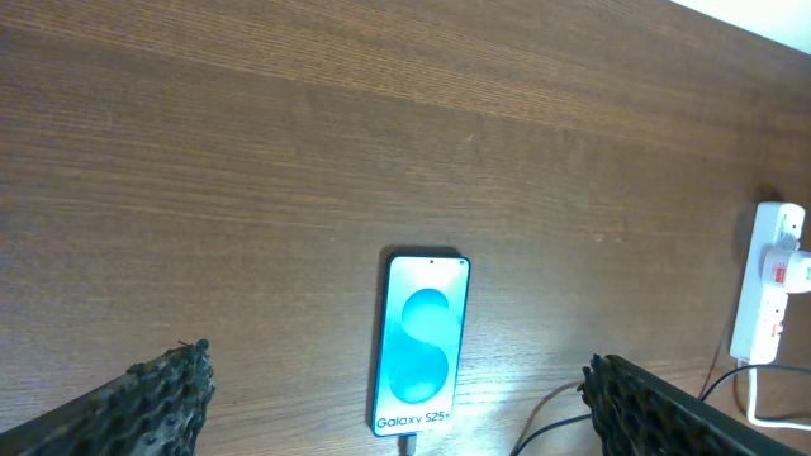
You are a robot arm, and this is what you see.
### For alignment with the phone @ (426, 279), would you move the gripper left or right? Tell me briefly.
Right, no doubt.

### Let me know the depth of the phone @ (426, 279). (Unit: inches) Tell me briefly.
13.5 in, roughly.

